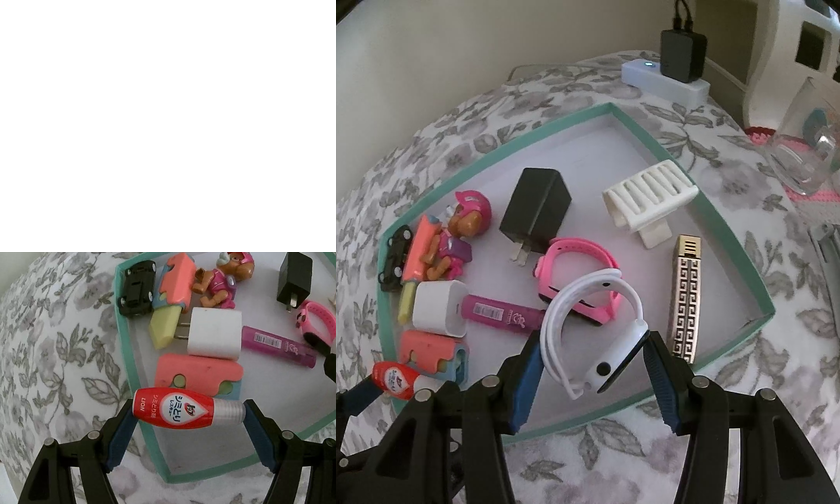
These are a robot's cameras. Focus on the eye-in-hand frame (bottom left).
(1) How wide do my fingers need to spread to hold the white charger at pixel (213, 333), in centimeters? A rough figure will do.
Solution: I'd say 4 centimeters.
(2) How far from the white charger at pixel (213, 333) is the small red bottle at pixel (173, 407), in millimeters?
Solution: I'd say 65 millimeters.
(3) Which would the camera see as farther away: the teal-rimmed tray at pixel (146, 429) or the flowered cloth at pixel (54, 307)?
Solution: The more distant is the flowered cloth.
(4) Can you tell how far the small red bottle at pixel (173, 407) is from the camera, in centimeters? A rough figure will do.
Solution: I'd estimate 10 centimeters.
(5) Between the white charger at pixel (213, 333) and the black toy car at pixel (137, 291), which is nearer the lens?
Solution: That's the white charger.
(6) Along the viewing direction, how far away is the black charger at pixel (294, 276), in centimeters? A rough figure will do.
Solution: Somewhere near 12 centimeters.
